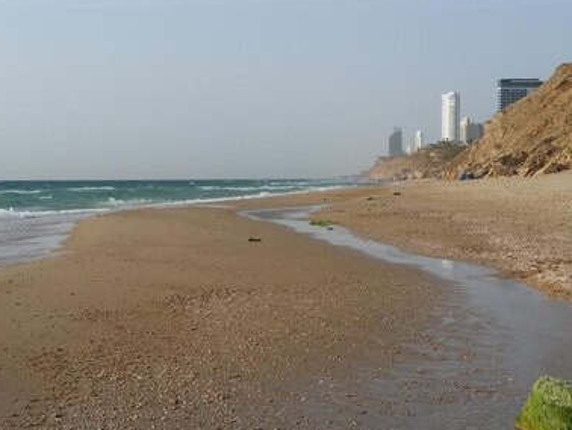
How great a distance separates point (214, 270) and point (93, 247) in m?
5.89

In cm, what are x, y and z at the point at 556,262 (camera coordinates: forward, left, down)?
(1368, -493, 88)

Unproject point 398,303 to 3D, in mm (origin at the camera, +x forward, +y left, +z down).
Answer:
(10672, -1625, 1285)

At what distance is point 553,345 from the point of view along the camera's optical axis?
8.08m

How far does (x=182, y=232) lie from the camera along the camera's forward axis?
76.4 feet

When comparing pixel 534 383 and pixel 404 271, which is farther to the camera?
pixel 404 271

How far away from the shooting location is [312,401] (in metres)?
6.24

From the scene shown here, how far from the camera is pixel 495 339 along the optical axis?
8467 millimetres

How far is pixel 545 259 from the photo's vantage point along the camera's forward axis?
14.2 m

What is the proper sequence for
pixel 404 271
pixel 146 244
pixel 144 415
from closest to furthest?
1. pixel 144 415
2. pixel 404 271
3. pixel 146 244

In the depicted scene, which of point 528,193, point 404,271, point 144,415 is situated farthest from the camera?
point 528,193

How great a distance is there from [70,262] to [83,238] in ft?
21.8

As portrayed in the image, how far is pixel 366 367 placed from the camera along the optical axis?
729 cm

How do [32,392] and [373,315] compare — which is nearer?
[32,392]

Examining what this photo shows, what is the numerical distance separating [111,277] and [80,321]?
12.6 feet

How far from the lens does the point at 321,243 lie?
1973 centimetres

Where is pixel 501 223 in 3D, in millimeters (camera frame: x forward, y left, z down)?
(22263, -6435, 253)

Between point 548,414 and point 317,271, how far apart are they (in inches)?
344

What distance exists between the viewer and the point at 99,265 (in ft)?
49.0

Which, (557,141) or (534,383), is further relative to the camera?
(557,141)

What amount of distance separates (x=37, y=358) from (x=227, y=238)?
1358 centimetres

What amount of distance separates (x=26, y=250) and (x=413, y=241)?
34.0 ft

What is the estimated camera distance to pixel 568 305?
33.7 feet
